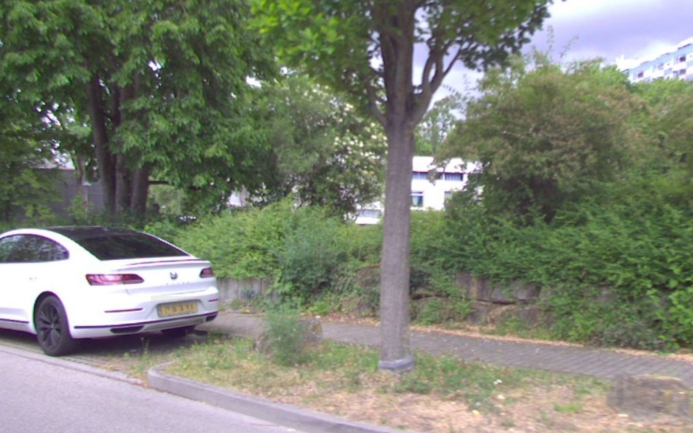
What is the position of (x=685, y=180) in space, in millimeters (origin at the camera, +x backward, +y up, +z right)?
(-7491, 387, 3760)

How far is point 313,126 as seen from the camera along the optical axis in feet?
51.2

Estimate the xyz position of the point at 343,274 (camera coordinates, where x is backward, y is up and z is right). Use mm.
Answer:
(-10440, -839, -39)

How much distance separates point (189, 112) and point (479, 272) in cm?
705

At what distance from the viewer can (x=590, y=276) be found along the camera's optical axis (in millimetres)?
7959

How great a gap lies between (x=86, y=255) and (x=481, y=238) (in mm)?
4782

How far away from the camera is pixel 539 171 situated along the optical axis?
8380mm

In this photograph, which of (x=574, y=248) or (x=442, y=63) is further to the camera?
(x=574, y=248)

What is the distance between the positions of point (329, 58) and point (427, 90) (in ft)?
3.60

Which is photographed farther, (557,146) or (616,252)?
(557,146)

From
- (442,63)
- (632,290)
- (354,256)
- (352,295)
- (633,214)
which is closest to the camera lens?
(442,63)

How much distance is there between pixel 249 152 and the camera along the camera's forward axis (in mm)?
14806

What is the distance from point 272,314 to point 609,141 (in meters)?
5.39

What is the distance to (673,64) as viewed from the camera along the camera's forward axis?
293 inches

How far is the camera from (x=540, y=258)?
8.40 metres

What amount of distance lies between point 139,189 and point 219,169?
5694mm

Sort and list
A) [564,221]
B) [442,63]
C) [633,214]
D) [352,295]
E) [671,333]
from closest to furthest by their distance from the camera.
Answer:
[442,63]
[671,333]
[633,214]
[564,221]
[352,295]

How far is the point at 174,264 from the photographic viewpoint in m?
7.93

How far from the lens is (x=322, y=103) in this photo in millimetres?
14629

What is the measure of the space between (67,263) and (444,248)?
4697 millimetres

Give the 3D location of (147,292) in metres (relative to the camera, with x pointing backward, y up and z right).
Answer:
(-7.68, -0.81, -2.16)

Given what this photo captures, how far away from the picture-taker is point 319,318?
10.00m

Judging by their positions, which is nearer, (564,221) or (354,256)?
(564,221)
